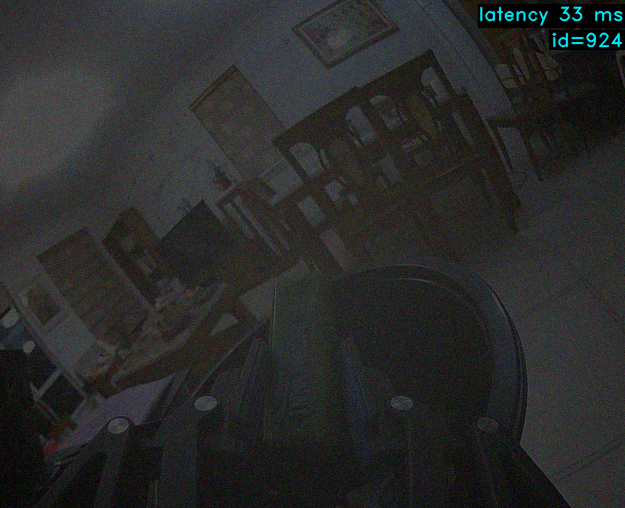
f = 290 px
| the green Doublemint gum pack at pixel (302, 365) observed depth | 0.11 m |
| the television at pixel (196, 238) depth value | 3.48 m |
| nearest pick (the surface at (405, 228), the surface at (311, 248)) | the surface at (311, 248) |
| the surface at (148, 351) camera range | 1.99 m |
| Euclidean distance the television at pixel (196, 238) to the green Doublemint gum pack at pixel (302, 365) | 3.67 m |
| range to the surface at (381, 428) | 0.07 m |
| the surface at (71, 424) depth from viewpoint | 1.78 m |
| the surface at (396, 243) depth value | 2.08 m |
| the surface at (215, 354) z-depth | 1.94 m |
